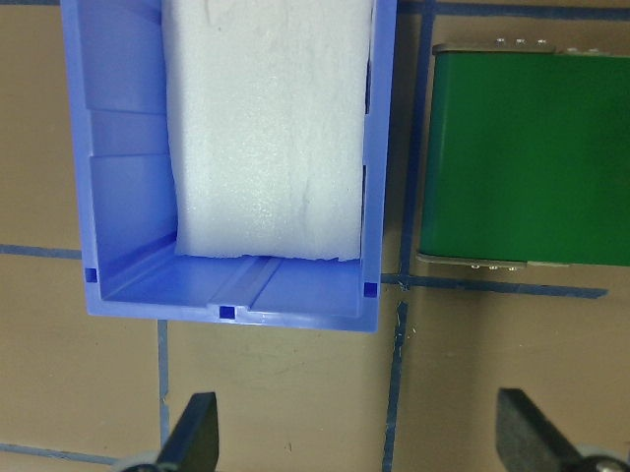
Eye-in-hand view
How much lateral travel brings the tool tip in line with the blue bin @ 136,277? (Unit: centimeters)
Close to 15.6 cm to the left.
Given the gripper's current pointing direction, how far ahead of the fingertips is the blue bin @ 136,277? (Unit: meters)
Around 0.197 m to go.
